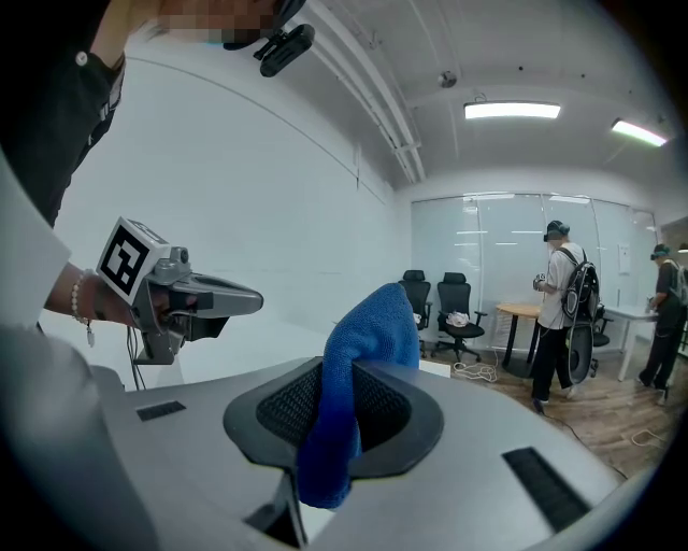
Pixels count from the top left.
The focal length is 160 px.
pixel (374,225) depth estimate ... 199 cm
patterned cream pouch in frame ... No
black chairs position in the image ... (457,299)
